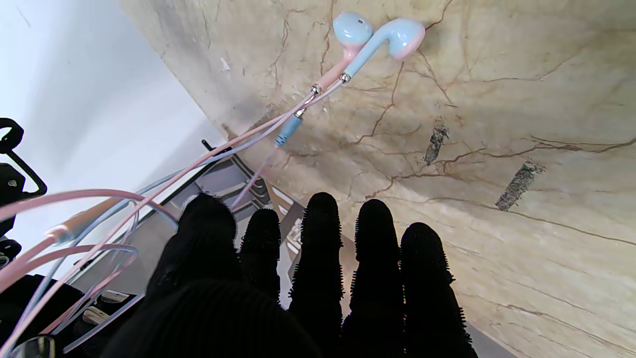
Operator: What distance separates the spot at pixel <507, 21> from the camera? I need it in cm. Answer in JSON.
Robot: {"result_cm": 10.6}
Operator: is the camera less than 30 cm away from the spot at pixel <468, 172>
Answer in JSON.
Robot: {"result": true}
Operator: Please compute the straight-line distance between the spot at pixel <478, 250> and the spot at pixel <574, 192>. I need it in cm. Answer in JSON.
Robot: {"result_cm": 12.1}
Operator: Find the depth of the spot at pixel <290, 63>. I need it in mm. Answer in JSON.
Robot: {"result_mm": 250}
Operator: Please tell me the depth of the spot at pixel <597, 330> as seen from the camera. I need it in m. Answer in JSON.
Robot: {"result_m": 0.197}
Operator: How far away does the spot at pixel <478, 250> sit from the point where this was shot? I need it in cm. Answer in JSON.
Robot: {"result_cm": 24.3}
